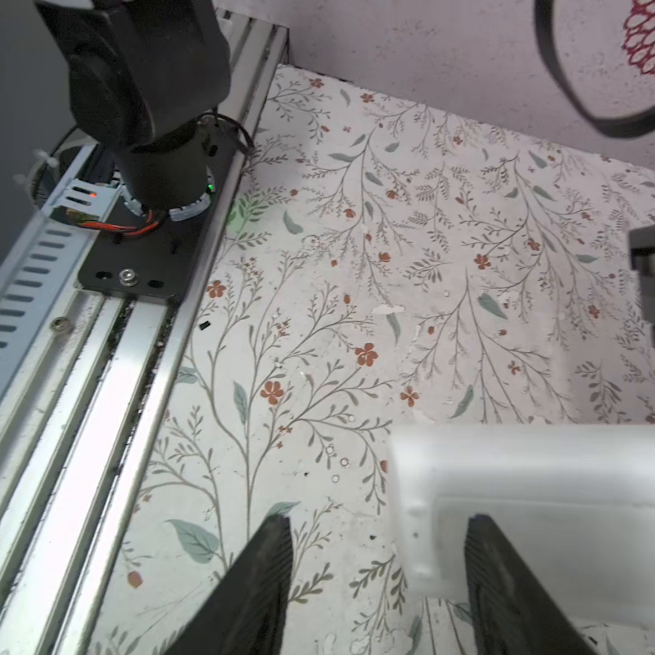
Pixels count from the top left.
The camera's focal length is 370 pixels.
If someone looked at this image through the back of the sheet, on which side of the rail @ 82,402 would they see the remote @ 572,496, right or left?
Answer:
left
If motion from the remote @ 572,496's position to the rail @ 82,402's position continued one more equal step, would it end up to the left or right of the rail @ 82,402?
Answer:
left
